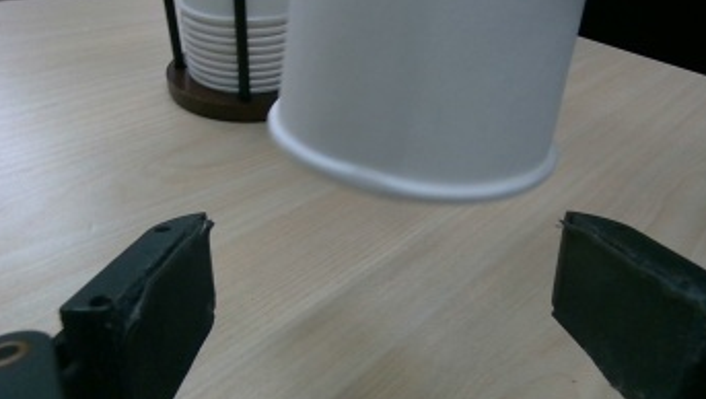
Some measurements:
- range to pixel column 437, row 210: 220 millimetres
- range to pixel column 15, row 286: 164 millimetres
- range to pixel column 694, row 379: 65 millimetres
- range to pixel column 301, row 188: 226 millimetres
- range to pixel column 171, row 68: 292 millimetres
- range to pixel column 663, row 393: 69 millimetres
